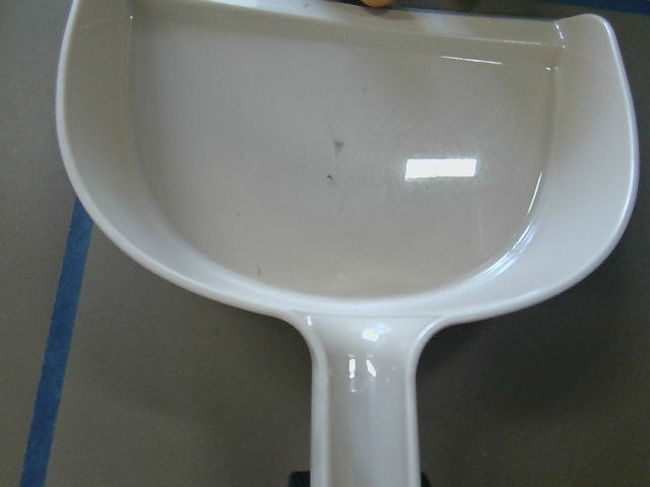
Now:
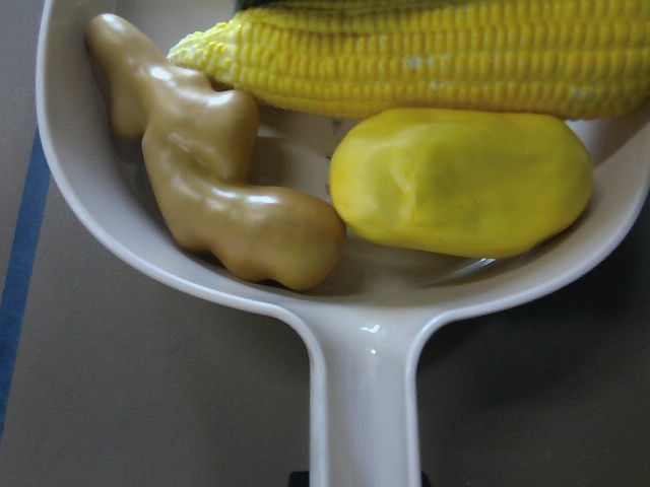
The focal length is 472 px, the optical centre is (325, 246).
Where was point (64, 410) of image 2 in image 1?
[117, 384]
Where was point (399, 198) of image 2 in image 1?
moved
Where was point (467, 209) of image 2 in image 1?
moved
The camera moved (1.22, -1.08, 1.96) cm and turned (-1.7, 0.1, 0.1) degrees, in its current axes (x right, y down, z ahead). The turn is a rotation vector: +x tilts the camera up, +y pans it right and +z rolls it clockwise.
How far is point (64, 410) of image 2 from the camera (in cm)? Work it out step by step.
In image 1: (117, 384)
Lens distortion: small
Without the rotation = (117, 384) rotated by (1.7, -0.1, -0.1) degrees = (118, 369)
Parallax in x = 118 - 64 = 54 px
Pixels from centre = 118 - 325 = -207 px
Depth = (focal length * move right - pixels from centre * move ahead) / parallax = (472 * 1.22 - (-207) * 1.96) / 54 = (575.84 - (-405.72)) / 54 = 981.56 / 54 = 18.2 cm
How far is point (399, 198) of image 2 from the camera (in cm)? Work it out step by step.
In image 1: it moved, so can't triangulate
Depth: about 15.0 cm
